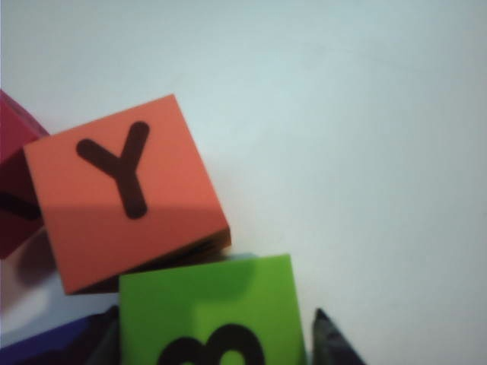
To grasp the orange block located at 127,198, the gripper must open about 4.7 cm.
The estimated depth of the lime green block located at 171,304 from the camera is 9.1 cm.
